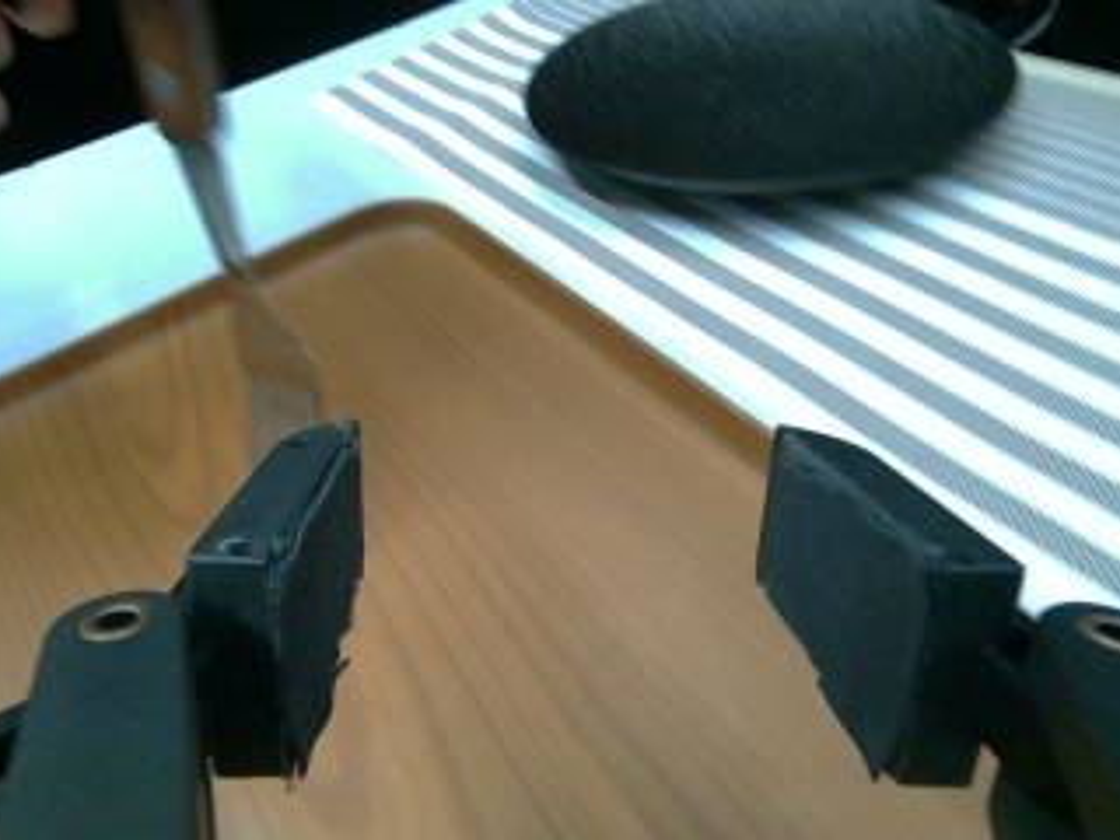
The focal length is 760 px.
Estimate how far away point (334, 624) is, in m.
0.084
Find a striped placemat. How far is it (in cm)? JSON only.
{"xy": [971, 316], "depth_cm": 25.2}
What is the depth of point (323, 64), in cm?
48.5
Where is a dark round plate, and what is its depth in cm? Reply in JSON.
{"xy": [708, 96], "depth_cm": 36.5}
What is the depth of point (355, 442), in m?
0.095
